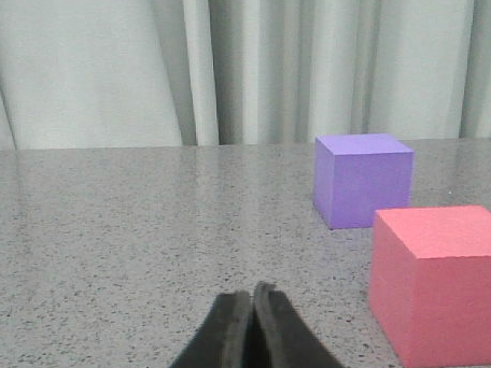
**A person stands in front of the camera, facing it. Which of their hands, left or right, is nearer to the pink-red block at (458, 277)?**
Left

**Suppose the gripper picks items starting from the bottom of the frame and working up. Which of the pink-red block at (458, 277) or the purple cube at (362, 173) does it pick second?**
The purple cube

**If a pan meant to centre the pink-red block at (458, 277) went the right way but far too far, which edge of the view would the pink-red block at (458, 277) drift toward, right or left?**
Left

